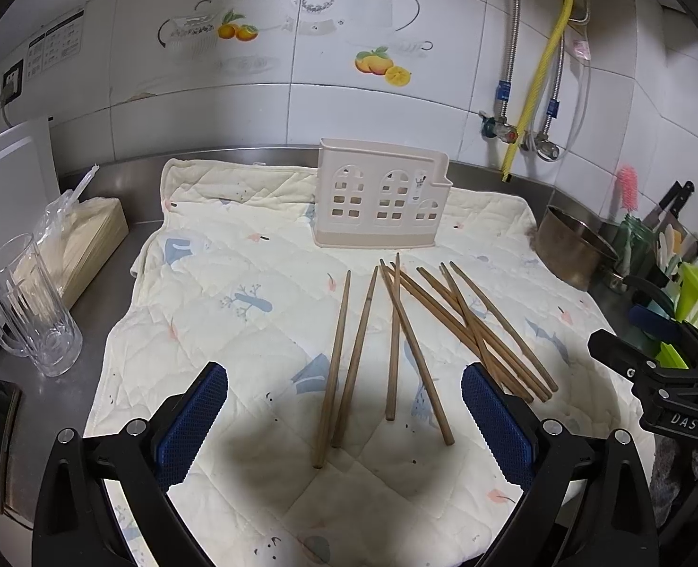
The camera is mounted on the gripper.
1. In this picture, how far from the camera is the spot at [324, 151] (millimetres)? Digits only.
328
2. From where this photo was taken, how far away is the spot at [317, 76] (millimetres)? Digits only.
381
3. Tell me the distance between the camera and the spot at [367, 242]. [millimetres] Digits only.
416
